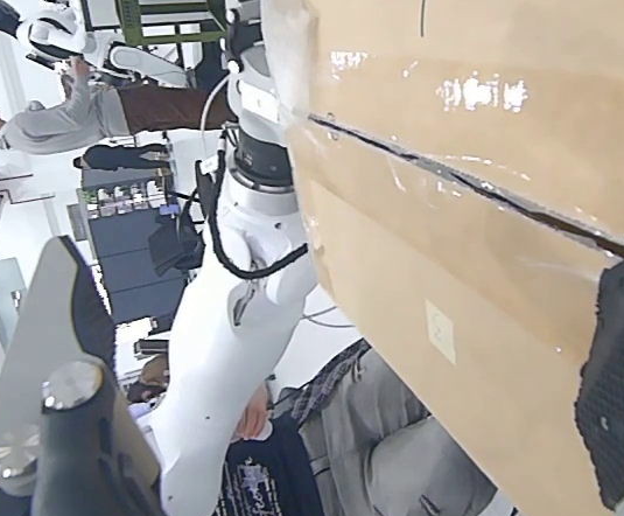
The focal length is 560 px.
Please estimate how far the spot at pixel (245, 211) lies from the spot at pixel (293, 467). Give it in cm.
79.3 cm
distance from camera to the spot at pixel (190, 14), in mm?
1922 mm
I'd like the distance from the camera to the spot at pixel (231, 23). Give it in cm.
39.0 cm
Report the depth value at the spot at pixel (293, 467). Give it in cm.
110.3 cm
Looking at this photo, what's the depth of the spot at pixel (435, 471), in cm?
94.1 cm
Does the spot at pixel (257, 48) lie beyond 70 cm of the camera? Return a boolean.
false
